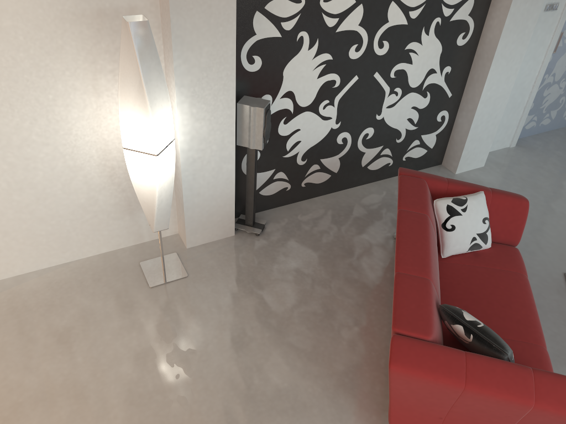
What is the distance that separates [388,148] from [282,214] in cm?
120

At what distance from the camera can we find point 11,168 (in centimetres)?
300

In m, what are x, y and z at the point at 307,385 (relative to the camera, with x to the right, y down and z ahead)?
(0.14, 1.03, 2.89)

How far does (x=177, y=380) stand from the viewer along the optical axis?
2.86 m

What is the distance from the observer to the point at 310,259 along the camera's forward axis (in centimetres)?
377

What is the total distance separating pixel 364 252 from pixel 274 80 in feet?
4.89

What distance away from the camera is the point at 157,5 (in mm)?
2866

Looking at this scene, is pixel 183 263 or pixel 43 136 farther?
pixel 183 263

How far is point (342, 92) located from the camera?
389cm

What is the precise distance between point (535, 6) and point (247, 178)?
281 cm

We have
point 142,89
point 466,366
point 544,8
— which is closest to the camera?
point 466,366

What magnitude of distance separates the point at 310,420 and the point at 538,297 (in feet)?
6.59

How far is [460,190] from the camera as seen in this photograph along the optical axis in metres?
3.42

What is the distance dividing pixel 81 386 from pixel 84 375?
0.07 meters

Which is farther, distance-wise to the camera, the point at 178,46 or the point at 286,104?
the point at 286,104

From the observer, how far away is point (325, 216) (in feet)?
13.8

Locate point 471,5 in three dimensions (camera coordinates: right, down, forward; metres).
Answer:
(1.54, -1.69, 4.01)

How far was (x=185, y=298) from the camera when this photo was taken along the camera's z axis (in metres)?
3.37

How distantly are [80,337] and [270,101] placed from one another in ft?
6.47

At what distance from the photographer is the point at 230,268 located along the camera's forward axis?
363 cm

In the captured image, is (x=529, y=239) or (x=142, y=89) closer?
(x=142, y=89)

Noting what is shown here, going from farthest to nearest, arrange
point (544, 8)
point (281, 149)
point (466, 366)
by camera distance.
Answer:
1. point (544, 8)
2. point (281, 149)
3. point (466, 366)

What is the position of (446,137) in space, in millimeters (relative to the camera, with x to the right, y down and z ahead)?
(1620, -735, 4844)
